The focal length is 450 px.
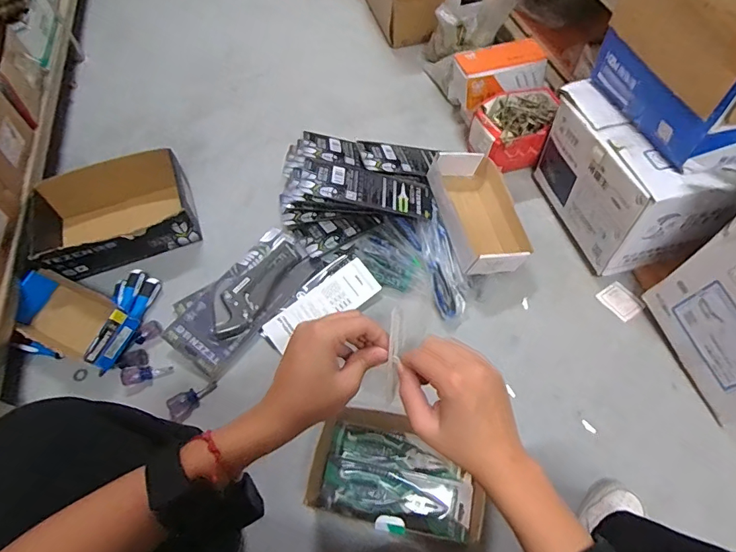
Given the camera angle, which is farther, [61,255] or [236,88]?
[236,88]

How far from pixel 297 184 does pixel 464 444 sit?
0.670m

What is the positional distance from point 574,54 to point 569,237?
424 millimetres

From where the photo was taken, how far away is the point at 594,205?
820 mm

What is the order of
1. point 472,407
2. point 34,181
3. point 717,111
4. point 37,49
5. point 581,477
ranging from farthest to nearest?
point 37,49 → point 34,181 → point 581,477 → point 717,111 → point 472,407

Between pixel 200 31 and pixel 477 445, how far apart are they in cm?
147.7

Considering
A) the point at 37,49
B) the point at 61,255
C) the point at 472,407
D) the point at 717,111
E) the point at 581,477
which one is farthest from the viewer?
the point at 37,49

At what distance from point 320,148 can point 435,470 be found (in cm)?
64.7

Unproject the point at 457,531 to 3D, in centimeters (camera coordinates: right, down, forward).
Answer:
(13.0, 37.0, 65.1)

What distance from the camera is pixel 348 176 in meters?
0.891

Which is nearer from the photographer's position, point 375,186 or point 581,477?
point 581,477

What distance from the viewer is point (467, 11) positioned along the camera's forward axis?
44.27 inches

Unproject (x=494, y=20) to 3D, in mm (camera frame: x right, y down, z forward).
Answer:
(326, -657, 1158)

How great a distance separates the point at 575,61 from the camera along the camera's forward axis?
3.304ft

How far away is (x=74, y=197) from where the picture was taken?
929mm

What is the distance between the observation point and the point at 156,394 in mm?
768

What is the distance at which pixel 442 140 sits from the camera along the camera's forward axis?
3.771 feet

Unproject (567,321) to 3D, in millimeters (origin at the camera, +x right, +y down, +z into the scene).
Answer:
(373, 86, 839)

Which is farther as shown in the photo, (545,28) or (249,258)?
(545,28)

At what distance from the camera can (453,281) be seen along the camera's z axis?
2.831 ft

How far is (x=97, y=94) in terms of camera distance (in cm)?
121.3

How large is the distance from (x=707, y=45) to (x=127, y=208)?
1.076 meters

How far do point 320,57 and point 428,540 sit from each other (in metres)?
1.195
